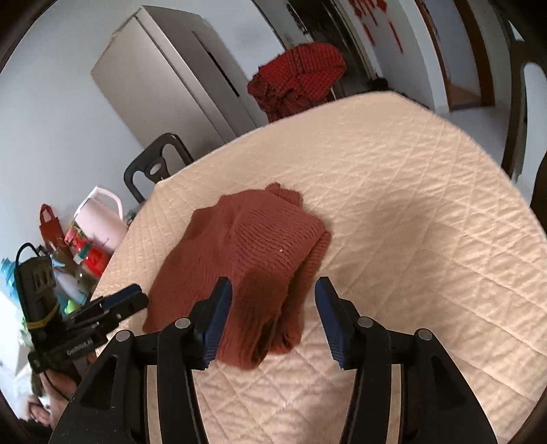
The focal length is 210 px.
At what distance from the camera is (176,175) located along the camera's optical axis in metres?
0.680

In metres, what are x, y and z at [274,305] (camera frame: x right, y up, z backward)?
(0.001, -0.048, -0.128)

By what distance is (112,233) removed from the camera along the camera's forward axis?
1.699 feet

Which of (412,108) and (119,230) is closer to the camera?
(412,108)

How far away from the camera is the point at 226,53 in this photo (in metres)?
1.148

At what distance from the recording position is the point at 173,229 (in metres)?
0.366

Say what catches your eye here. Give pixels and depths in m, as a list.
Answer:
- pink kettle [101,218]: 0.491 m
- garment [253,266]: 0.151 m

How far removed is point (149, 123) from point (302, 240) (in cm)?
115.9

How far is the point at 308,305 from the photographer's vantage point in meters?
0.147

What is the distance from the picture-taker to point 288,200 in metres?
0.229

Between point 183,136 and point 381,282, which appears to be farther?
point 183,136

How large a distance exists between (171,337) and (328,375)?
97 millimetres

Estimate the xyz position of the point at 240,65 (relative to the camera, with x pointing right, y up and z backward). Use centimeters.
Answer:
(-25.4, 131.2, -128.9)

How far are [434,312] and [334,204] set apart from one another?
5.46 inches

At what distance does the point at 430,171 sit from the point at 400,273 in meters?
0.121

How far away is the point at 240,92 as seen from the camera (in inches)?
47.41

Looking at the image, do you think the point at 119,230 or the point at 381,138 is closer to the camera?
the point at 381,138

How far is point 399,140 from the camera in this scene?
0.728ft
